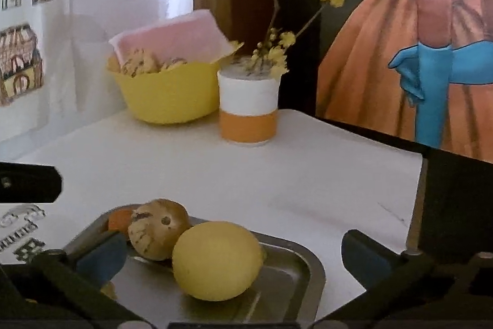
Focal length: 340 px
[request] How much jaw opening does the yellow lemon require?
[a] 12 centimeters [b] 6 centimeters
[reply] b
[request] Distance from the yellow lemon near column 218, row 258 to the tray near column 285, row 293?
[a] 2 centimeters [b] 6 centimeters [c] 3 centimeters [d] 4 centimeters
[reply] b
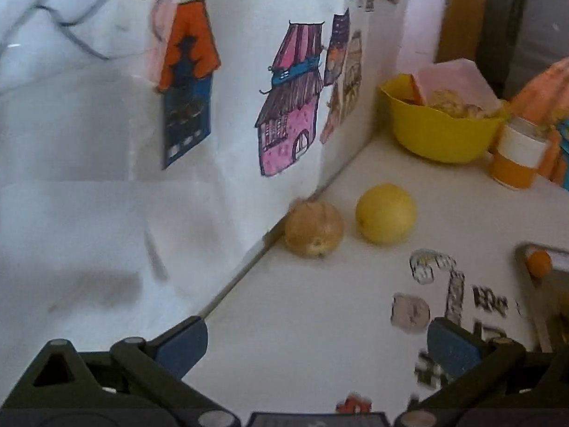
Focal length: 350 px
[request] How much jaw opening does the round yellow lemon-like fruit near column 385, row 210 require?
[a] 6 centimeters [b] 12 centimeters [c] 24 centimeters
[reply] a
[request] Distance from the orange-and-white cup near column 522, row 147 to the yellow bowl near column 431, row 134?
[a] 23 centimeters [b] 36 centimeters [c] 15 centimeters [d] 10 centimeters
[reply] c
